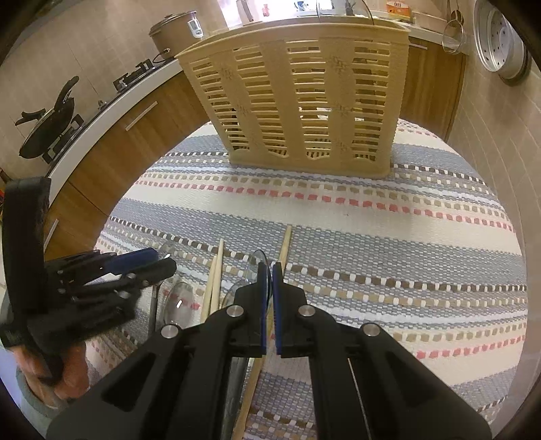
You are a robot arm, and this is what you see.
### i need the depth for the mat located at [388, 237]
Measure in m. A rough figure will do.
About 0.16 m.

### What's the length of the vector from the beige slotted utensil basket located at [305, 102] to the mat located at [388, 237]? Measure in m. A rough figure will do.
About 0.13 m.

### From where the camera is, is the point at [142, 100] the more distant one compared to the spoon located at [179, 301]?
Yes.

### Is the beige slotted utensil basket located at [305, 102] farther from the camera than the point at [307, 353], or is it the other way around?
The beige slotted utensil basket located at [305, 102].

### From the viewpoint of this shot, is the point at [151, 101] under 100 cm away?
Yes.

